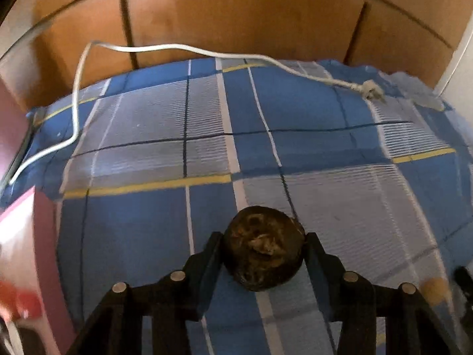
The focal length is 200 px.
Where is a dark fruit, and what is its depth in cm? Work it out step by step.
Position in the image: (264, 241)
Opposite edges: (240, 284), (284, 213)
Span in the image = √((284 − 240)² + (284 − 213)²) = 84 px
Real span ≈ 4.4 cm
Distance from the camera = focal length × real span ÷ span in the image = 200 × 4.4 ÷ 84 = 10.5 cm
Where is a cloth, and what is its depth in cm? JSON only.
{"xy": [400, 192], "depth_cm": 17.5}
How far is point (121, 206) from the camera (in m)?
0.131
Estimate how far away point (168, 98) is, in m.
0.200
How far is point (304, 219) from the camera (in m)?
0.148
